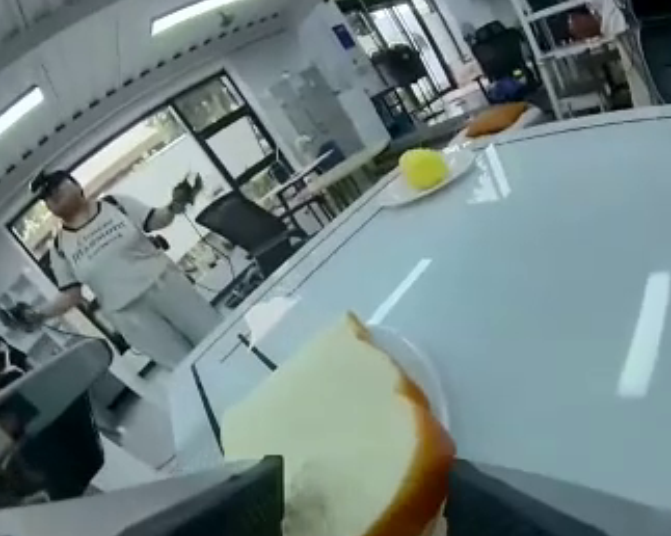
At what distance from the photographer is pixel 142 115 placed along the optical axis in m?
3.60

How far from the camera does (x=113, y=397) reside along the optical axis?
2927 millimetres

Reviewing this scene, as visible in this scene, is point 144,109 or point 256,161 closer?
point 144,109

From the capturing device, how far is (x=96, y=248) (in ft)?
3.93

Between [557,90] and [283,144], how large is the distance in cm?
345.8

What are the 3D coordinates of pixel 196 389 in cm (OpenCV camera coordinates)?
(-17.1, 14.3, 34.5)

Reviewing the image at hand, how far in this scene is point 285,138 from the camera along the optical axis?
432.6 cm

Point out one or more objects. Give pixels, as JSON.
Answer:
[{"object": "bread", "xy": [335, 483]}]

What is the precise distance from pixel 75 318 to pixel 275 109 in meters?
3.67

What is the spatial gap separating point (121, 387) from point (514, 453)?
13.356ft

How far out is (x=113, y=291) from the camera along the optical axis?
1265mm

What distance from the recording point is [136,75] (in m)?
3.22

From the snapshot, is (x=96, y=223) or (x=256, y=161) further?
(x=256, y=161)

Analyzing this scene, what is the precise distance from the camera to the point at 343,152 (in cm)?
441.6

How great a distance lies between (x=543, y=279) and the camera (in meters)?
0.18

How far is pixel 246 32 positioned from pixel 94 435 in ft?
16.82

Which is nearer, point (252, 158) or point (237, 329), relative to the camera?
point (237, 329)

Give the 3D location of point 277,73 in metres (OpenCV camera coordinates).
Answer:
(-0.854, -2.786, 4.176)
